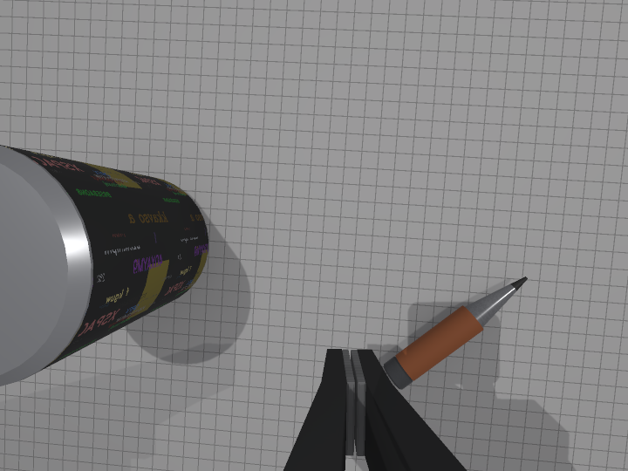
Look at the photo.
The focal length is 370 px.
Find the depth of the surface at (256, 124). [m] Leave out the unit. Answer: 0.209
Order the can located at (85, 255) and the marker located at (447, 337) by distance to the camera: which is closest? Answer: can
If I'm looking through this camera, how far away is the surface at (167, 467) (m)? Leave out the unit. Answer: 0.223
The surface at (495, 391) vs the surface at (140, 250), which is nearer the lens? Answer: surface at (140, 250)
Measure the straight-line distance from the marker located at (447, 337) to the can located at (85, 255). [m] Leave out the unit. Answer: 0.167
